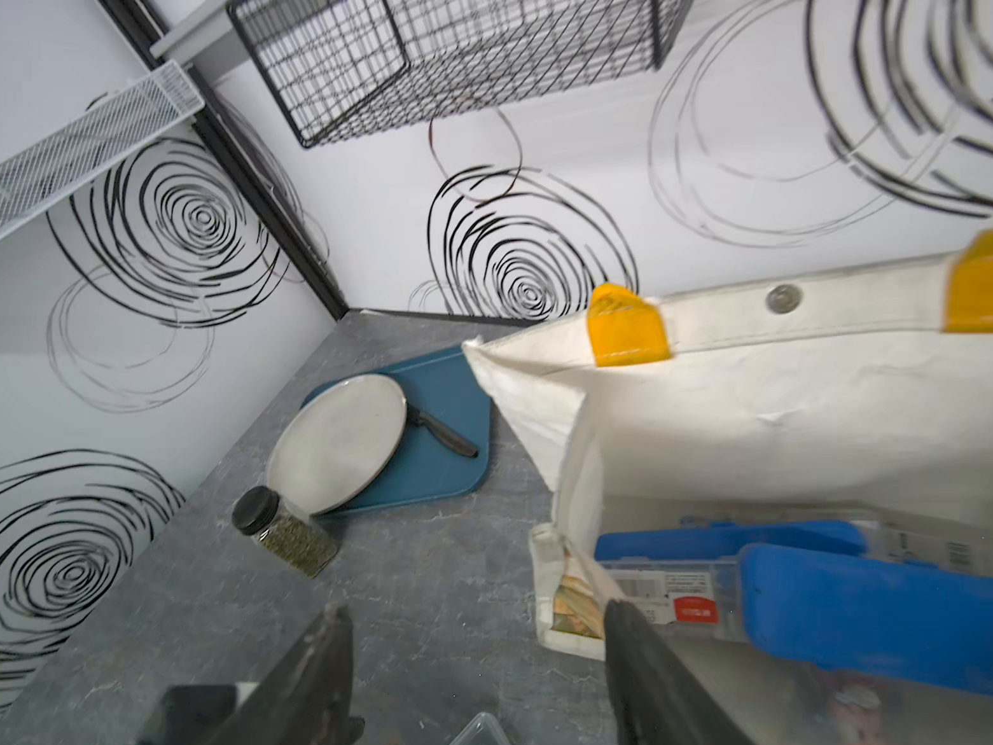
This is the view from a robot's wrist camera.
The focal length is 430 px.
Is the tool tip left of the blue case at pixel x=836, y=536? Yes
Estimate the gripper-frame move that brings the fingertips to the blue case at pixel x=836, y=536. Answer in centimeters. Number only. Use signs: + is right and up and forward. 20.4, -9.5, 12.0
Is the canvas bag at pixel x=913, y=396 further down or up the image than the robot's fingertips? Up
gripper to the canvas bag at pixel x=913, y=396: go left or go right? right
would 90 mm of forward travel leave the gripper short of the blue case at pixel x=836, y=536 Yes
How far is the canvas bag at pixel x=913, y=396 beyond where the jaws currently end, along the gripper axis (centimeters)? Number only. 11.0
